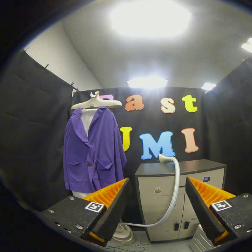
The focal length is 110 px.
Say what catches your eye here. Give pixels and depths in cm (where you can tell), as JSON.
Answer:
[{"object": "purple jacket", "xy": [93, 152], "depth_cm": 61.2}, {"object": "pale hanger", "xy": [96, 102]}, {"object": "grey cabinet", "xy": [180, 197], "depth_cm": 44.9}]

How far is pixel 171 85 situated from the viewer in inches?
134.97

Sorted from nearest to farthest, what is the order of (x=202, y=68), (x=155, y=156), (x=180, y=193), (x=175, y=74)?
(x=180, y=193) → (x=155, y=156) → (x=202, y=68) → (x=175, y=74)

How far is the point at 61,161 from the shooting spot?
1056mm

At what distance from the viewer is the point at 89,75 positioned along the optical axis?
2.912 m

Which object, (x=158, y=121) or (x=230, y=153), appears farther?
(x=158, y=121)

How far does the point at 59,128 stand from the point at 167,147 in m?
1.224

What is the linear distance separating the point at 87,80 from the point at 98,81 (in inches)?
32.52

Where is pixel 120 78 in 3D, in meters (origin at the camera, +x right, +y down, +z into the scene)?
(-0.284, -1.726, 3.418)

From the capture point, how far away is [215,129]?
881 millimetres

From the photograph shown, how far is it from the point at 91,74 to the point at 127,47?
4.927ft

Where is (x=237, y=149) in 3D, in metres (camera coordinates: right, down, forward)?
(0.830, 0.208, 0.547)

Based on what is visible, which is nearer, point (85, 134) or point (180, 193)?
point (180, 193)

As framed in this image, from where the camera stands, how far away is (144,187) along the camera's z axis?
51.4 centimetres

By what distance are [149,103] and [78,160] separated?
1042mm

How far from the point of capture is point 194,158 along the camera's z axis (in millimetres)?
971

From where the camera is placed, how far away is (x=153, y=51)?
6.655ft

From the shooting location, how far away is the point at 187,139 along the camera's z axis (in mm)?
1048
